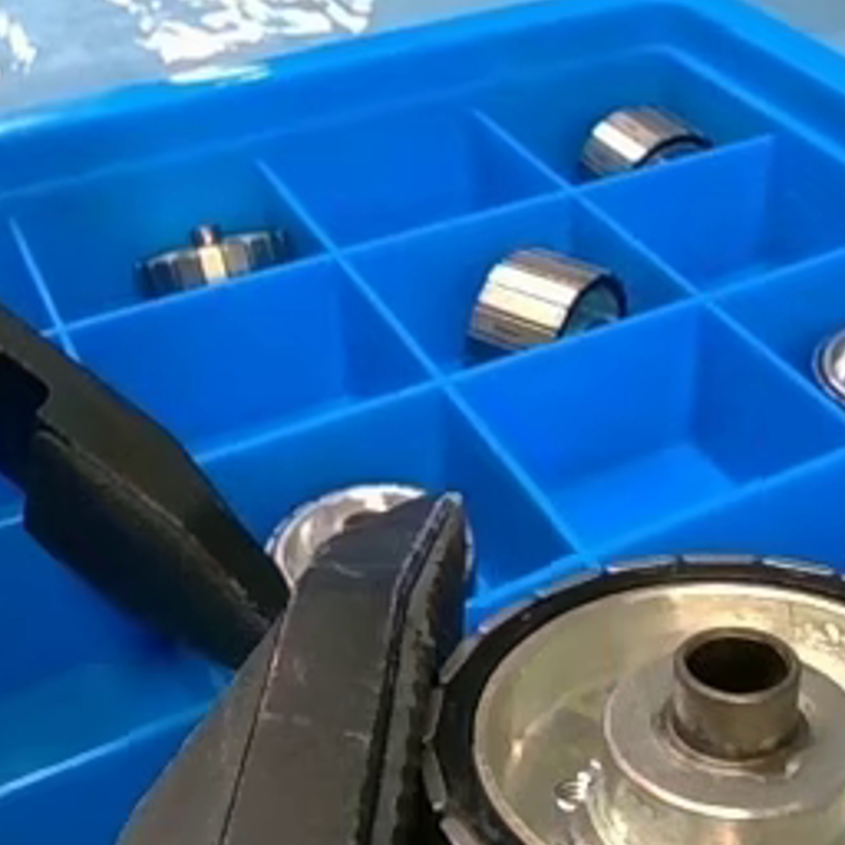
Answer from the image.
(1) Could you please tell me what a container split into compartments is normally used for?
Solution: Sorting and storing small parts
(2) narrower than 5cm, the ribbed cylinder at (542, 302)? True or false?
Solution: true
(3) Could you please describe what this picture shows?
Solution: A dark gripper is working over a blue divided tray with shiny round metal parts in some of its compartments, and a larger round metal part is in the foreground.
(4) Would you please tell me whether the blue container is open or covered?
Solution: Open
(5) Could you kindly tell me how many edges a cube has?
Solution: A cube has twelve edges.
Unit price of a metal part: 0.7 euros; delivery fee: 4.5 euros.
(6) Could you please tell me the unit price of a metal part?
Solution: The unit price of a metal part is 0.7 euros.
